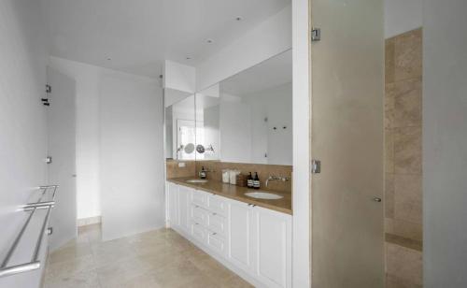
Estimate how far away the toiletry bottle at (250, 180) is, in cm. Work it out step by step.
Endpoints: (249, 171), (249, 187)
Real size ≈ 19.8 cm
Size in pixels = 187 - 171 = 16 px
Focal length ≈ 200 px
Distance = focal length * real size / size in pixels = 200 * 19.8 / 16 = 247.5 cm
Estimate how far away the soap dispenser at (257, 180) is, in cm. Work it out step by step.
Endpoints: (256, 171), (256, 188)
Real size ≈ 20.6 cm
Size in pixels = 188 - 171 = 17 px
Distance = focal length * real size / size in pixels = 200 * 20.6 / 17 = 242.4 cm
